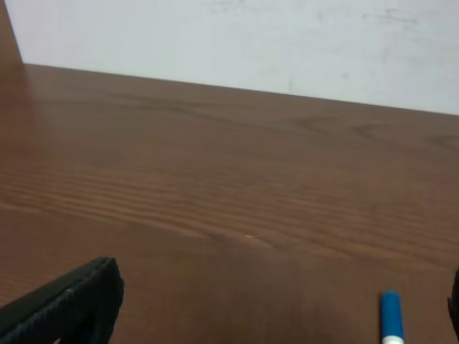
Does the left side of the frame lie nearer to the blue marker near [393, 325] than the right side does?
no
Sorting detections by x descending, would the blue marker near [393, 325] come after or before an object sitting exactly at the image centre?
before
